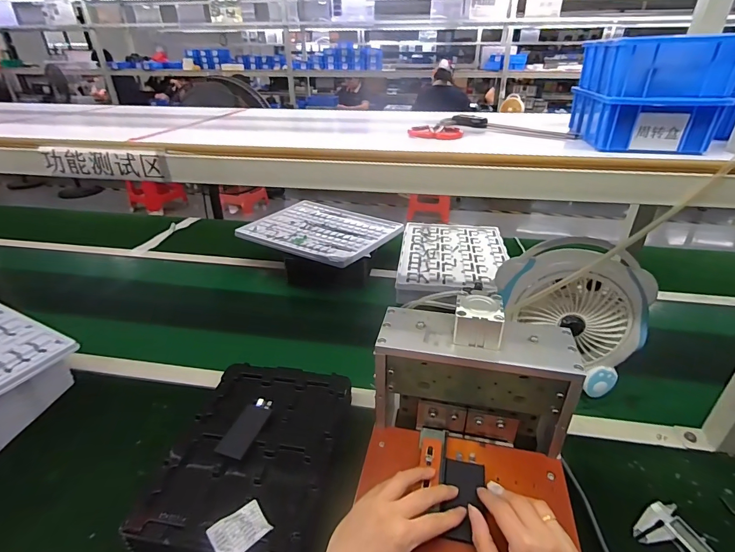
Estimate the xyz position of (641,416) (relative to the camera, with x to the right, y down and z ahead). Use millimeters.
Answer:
(471, 241, 637)

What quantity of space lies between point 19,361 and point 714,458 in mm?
1090

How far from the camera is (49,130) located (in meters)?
0.77

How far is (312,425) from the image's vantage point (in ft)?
1.89

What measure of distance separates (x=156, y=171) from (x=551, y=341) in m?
0.59

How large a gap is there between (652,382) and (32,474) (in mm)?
1061

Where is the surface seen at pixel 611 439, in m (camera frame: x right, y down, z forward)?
(0.382, 0.254, 0.582)

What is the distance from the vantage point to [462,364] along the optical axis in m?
0.43

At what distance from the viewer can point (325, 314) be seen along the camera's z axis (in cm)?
107.6

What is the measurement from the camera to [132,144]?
1.835 feet

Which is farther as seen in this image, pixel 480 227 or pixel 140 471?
pixel 480 227

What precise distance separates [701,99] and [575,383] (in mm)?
352

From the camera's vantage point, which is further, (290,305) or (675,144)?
(290,305)

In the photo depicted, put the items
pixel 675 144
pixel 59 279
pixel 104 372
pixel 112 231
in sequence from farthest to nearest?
pixel 112 231 → pixel 59 279 → pixel 104 372 → pixel 675 144

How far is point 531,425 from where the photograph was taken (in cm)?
45.8

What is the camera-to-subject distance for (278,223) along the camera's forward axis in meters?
1.16

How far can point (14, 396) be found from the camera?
0.61 metres

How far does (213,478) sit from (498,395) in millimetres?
385

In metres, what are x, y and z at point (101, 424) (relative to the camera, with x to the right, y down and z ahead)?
(-0.440, 0.246, 0.657)

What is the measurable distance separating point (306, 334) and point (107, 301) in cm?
52.7

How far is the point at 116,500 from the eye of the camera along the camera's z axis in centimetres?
54.7

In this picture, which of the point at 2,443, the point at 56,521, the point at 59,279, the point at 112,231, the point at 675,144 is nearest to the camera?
the point at 675,144

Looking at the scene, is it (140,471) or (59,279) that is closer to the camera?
(140,471)
